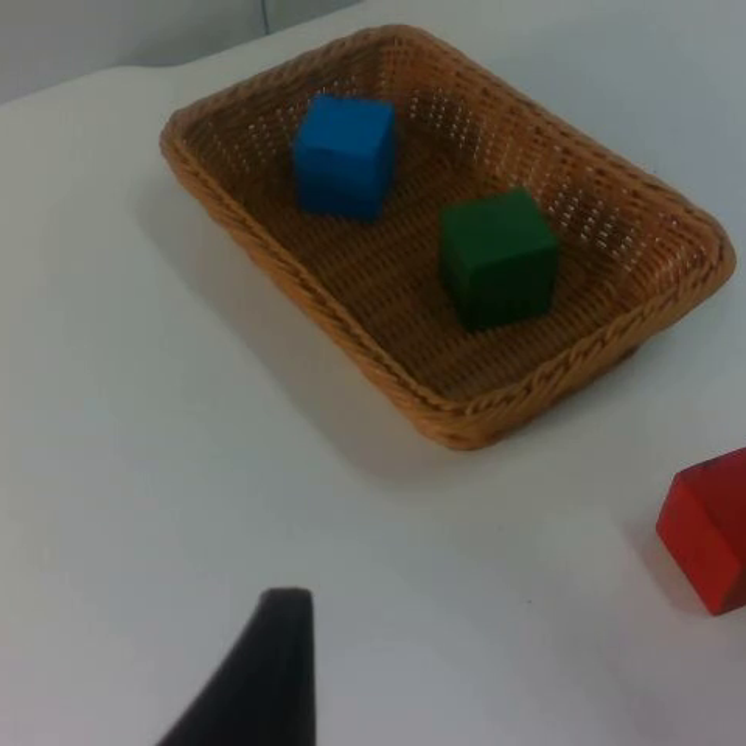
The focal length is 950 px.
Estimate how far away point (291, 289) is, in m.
0.48
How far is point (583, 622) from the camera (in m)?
0.42
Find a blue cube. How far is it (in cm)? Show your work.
Pixel: (344, 143)
Endpoints: (338, 214), (349, 100)
Span in pixels = √((349 − 338)² + (214 − 100)²) = 115 px
Physical span ≈ 6.7 cm
Distance = focal length × physical span / span in pixels = 950 × 6.7 / 115 = 55.3 cm
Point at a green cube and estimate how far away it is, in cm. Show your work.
Pixel: (499, 249)
Endpoints: (483, 199), (515, 320)
Span in pixels = √((515 − 483)² + (320 − 199)²) = 125 px
Physical span ≈ 6.7 cm
Distance = focal length × physical span / span in pixels = 950 × 6.7 / 125 = 50.9 cm
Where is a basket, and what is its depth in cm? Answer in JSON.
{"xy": [645, 255], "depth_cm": 51.2}
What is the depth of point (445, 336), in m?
0.52
